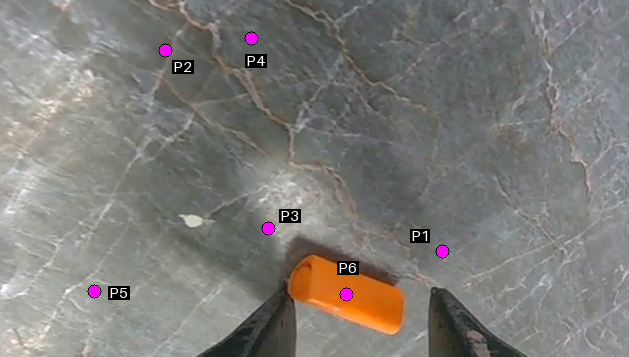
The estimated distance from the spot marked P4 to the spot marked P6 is 6.8 centimeters.
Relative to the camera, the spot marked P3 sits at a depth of 13.5 centimeters.
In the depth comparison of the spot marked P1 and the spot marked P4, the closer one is the spot marked P4.
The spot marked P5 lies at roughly 13.5 centimeters from the camera.
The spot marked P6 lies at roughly 14.4 centimeters from the camera.
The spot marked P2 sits 10.8 centimeters from the camera.
